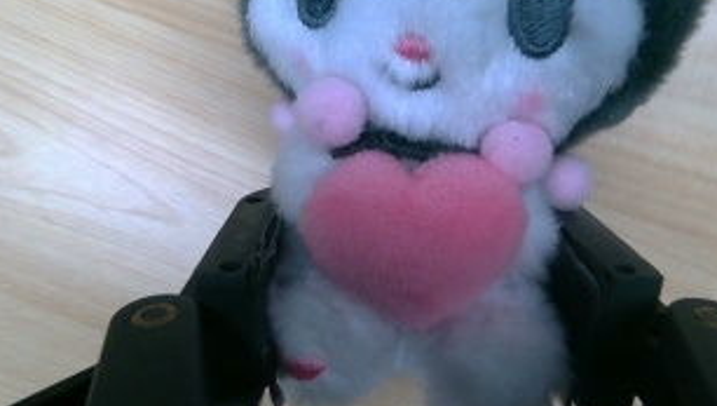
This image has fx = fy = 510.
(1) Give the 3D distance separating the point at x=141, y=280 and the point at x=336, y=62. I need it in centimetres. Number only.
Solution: 10.9
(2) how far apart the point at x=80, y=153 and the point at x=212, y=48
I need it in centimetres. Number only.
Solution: 4.9
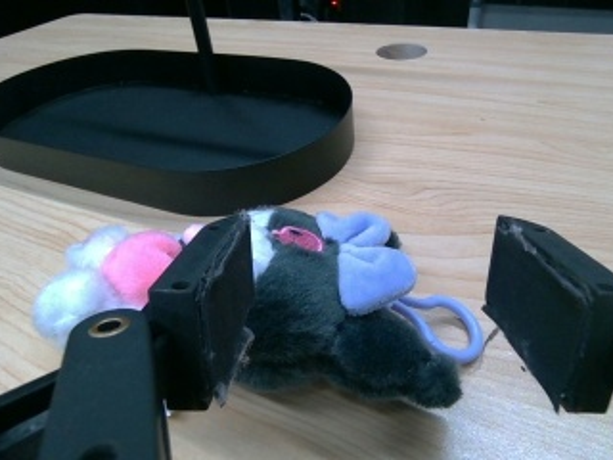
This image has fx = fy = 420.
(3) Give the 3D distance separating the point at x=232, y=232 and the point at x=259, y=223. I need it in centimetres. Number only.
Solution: 5.5
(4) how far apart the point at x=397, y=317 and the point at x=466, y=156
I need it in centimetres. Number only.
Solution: 16.0
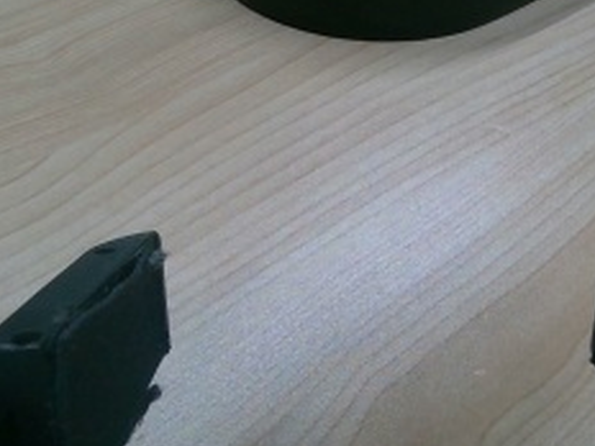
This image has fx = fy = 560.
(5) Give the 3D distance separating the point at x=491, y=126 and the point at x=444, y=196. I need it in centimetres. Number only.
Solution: 3.5
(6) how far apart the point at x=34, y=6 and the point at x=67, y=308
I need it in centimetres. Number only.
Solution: 19.4
